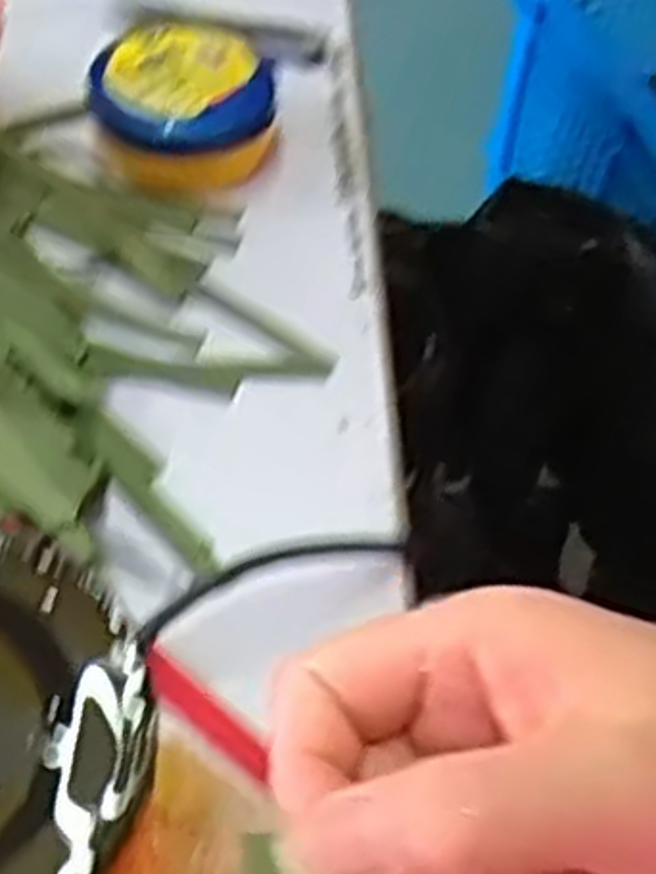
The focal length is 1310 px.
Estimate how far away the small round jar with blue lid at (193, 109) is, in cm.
50.9
